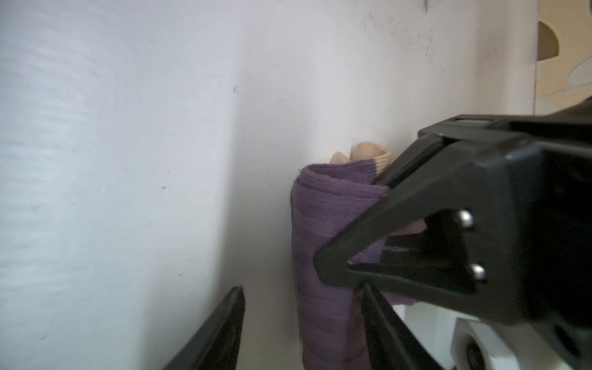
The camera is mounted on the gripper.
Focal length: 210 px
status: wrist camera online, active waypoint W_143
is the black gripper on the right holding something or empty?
holding something
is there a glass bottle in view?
no, there's no glass bottle in view.
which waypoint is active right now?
W_143
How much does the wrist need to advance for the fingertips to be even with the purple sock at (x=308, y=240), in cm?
1.7 centimeters
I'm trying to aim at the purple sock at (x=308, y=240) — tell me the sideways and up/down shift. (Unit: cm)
0.4 centimeters to the right and 1.7 centimeters up
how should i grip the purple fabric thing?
pinch it gently but firmly
